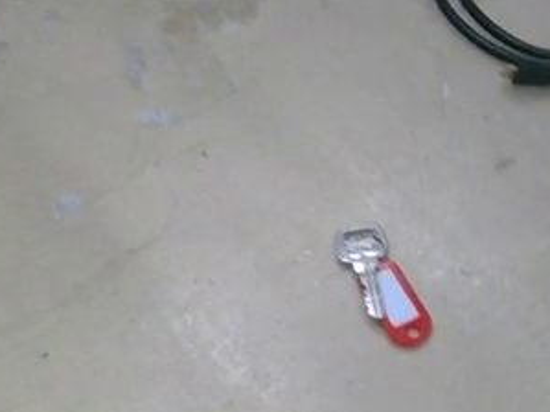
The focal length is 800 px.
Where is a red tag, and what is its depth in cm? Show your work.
Pixel: (409, 324)
Endpoints: (379, 277), (420, 345)
Span in pixels = √((420 - 379)² + (345 - 277)²) = 79 px
True span ≈ 3.9 cm
Distance from the camera = focal length × true span / span in pixels = 800 × 3.9 / 79 = 39.5 cm
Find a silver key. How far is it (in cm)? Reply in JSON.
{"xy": [361, 243], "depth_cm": 40.2}
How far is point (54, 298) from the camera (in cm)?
42.0
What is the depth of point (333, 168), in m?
0.421
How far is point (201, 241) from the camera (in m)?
0.418
